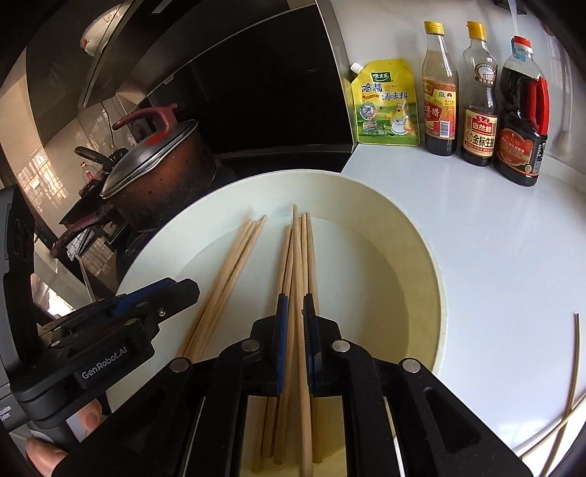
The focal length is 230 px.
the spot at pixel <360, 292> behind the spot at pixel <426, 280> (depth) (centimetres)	5.8
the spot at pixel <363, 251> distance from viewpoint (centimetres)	20.4
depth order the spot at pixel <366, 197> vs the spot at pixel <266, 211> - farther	spot at pixel <266, 211>
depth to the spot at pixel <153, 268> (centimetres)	23.0
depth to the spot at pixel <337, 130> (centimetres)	37.7
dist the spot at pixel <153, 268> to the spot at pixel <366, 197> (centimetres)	24.3
